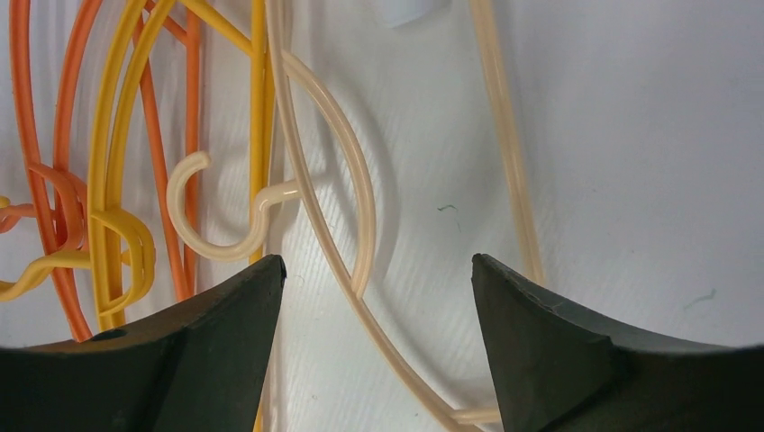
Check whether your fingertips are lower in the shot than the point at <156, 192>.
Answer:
Yes.
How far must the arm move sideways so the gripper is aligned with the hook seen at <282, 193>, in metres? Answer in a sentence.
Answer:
In the left-right direction, the hook seen at <282, 193> is displaced from the claw by 0.052 m left.
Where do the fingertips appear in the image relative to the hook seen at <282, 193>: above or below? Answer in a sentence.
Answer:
The fingertips appear below the hook seen at <282, 193> in the image.
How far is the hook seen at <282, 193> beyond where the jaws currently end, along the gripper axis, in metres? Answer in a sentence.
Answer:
To be level with the hook seen at <282, 193>, the gripper must still advance 0.063 m.
